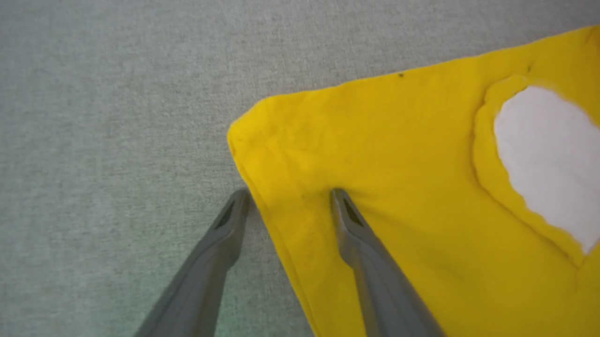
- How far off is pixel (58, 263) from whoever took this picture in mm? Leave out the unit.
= 92
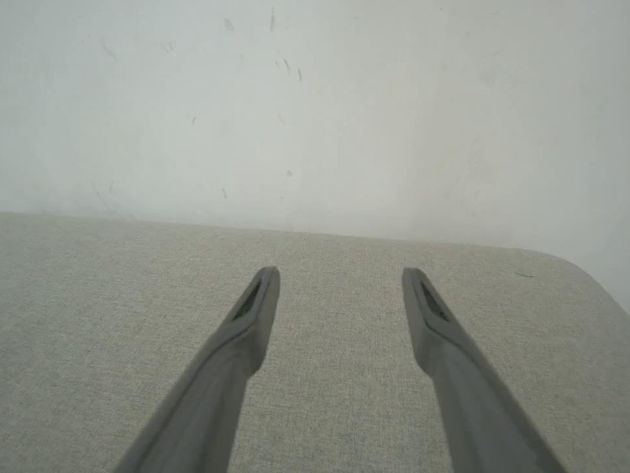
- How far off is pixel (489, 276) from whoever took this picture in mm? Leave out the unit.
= 371
